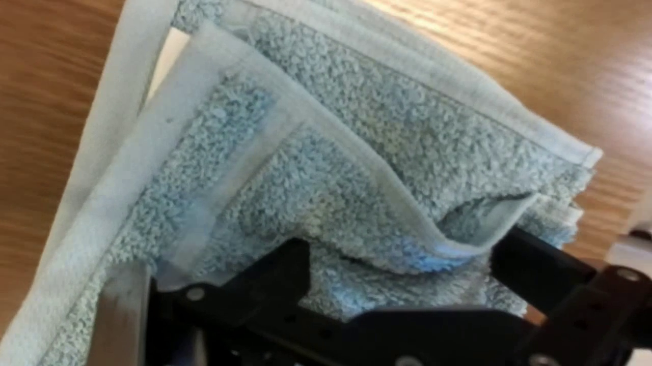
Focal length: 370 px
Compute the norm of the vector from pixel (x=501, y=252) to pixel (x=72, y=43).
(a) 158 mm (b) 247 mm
(a)
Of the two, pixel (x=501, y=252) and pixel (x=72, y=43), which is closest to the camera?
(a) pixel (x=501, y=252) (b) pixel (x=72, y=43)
(b)
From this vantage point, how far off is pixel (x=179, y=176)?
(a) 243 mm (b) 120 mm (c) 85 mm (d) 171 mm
(b)
